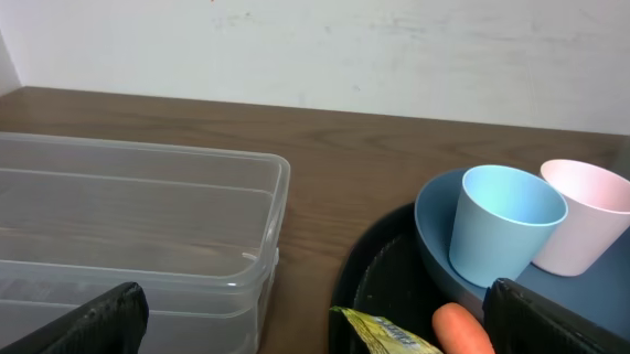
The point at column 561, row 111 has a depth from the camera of 57.4 cm.
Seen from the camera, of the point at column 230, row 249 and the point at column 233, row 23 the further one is the point at column 233, row 23.
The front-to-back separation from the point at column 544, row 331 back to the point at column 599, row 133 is 51.6 cm.
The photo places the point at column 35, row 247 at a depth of 31.7 cm.
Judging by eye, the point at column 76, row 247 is 32.1 cm from the camera.
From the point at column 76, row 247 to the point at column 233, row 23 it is 38.6 cm.
